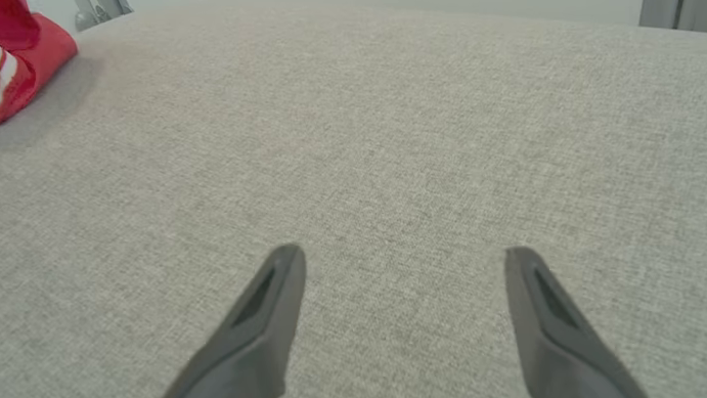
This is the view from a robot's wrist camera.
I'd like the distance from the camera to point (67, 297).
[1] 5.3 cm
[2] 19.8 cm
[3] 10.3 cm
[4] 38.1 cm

2

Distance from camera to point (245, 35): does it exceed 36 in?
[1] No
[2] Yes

1

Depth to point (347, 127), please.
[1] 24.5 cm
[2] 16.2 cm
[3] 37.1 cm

1

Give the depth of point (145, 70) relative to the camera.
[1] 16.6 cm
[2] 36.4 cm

2

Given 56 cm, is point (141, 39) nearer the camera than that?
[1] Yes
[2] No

1

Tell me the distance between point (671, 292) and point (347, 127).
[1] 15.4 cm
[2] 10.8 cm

1

